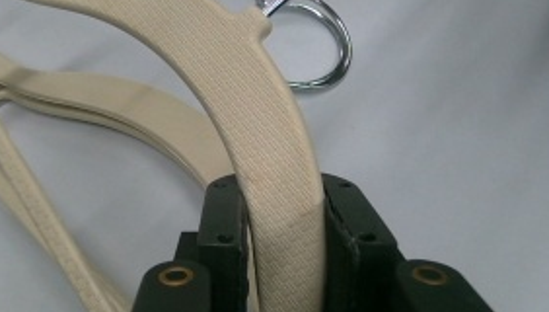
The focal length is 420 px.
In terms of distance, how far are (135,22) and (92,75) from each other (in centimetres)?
8.3

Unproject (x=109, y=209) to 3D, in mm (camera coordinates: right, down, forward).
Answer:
(-58, 19, 143)

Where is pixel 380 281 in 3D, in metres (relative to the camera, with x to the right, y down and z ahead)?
(0.019, 0.022, 0.075)

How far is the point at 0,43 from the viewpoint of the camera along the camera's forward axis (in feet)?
0.551

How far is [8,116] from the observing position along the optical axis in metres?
0.154

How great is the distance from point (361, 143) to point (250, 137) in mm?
96

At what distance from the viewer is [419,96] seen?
190 mm

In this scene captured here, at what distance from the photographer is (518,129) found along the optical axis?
19.0 centimetres

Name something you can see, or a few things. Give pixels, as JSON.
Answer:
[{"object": "hangers", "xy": [252, 77]}]

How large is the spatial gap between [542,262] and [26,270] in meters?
0.183

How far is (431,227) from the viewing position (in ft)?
0.530

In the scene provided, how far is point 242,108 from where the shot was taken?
0.086 metres

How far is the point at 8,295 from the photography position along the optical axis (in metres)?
0.125

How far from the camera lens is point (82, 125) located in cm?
15.7

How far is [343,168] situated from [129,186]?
0.267 feet

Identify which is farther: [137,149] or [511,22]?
[511,22]

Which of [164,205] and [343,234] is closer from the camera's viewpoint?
[343,234]

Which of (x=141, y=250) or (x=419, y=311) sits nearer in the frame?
(x=419, y=311)
